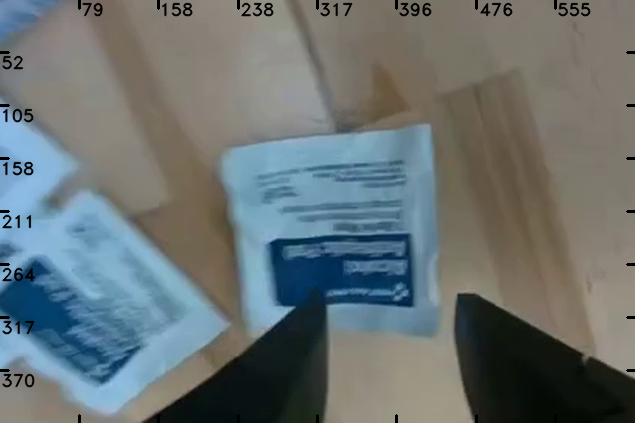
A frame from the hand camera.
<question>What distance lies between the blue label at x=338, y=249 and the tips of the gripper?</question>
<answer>About 28 millimetres.</answer>
